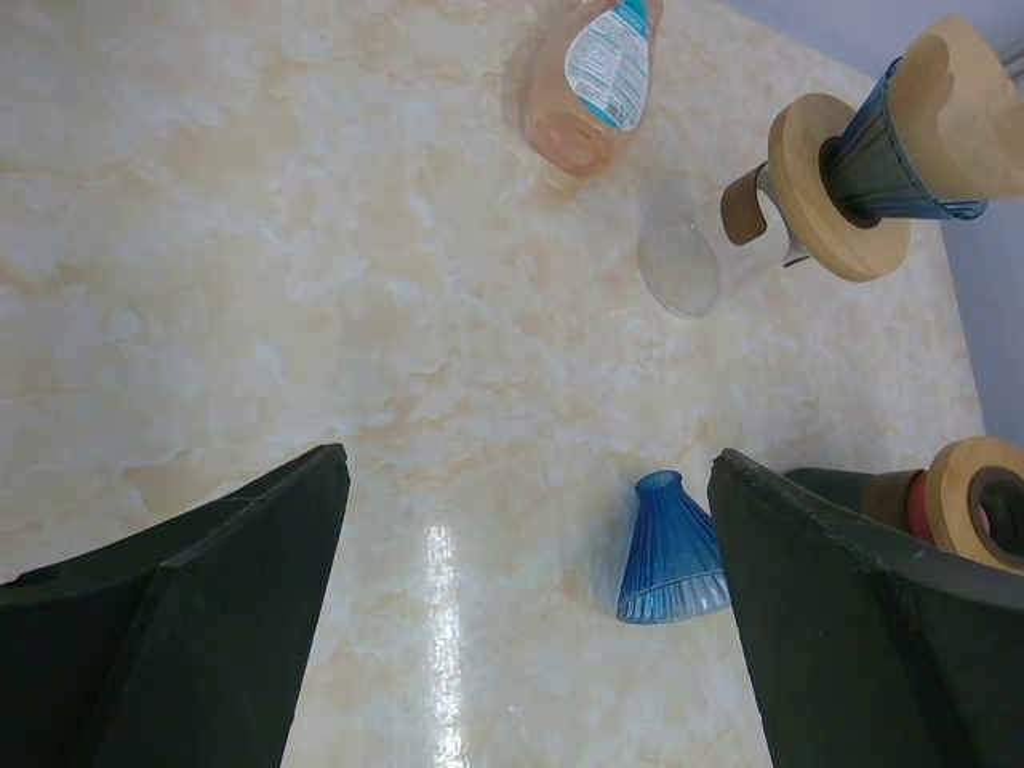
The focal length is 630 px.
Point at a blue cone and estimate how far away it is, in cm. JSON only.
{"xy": [674, 580], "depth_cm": 35.5}
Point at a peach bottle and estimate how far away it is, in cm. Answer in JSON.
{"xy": [592, 72], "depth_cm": 42.2}
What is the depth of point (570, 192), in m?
0.457
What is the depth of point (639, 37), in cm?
45.3
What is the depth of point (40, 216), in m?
0.293
